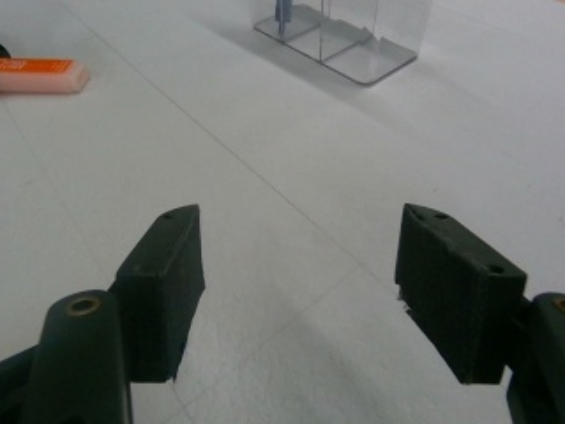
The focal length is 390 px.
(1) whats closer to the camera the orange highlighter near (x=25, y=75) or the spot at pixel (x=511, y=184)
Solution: Should be the spot at pixel (x=511, y=184).
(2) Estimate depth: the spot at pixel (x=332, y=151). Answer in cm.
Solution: Its depth is about 22.0 centimeters.
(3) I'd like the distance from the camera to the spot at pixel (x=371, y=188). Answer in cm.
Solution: It's 20.2 centimeters away.
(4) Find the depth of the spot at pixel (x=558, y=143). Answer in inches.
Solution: I'd say 8.5 inches.
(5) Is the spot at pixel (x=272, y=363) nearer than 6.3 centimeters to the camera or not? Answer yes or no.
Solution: No
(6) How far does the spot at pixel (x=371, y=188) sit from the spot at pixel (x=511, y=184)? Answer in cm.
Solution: ~7.0 centimeters
